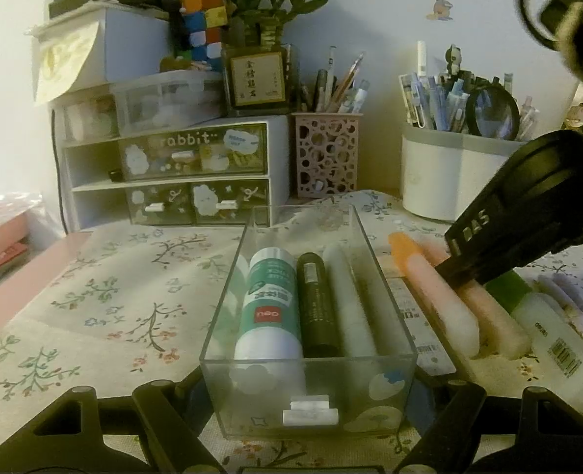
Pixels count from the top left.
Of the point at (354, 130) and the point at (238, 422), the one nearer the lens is the point at (238, 422).
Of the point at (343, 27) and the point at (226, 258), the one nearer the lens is the point at (226, 258).
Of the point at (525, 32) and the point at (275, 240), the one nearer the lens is the point at (275, 240).
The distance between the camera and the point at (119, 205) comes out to 375 mm.
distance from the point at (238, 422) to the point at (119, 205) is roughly 324 mm
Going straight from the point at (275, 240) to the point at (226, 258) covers 45 mm.
